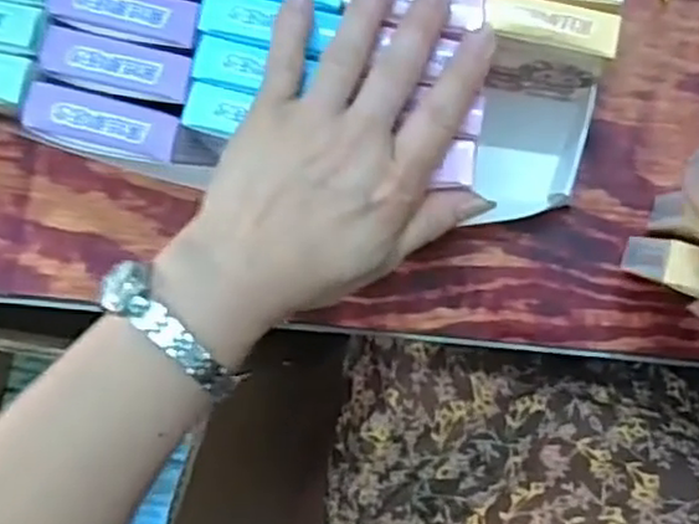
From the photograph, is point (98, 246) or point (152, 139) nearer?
point (152, 139)

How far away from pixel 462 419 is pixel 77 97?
27.2 centimetres

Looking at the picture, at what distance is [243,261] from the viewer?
344 millimetres

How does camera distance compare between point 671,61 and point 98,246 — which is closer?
point 671,61

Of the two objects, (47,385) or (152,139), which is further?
(152,139)

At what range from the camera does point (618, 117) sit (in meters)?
0.45

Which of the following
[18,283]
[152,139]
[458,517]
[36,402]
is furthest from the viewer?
[18,283]

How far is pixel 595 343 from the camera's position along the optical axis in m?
0.45

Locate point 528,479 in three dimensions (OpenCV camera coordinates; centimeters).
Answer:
(9.7, 11.8, 42.2)

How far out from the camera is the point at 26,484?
31.7 centimetres

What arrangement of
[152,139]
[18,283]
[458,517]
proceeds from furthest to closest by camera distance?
[18,283] → [458,517] → [152,139]

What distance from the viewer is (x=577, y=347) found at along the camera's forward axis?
452 millimetres

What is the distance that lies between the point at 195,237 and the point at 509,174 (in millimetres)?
194

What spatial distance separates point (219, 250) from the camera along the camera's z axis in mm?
345

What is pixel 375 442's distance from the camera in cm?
51.1

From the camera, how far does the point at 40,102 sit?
1.273 ft

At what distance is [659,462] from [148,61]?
321mm

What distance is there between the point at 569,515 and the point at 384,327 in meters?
0.15

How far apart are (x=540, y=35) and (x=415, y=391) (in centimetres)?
24.1

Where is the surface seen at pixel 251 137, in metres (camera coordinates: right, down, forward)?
(-0.040, -0.054, 0.359)

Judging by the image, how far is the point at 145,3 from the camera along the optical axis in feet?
1.27

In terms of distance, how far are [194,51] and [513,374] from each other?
10.80 inches

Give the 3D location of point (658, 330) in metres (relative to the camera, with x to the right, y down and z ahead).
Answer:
(0.184, 0.042, 0.446)
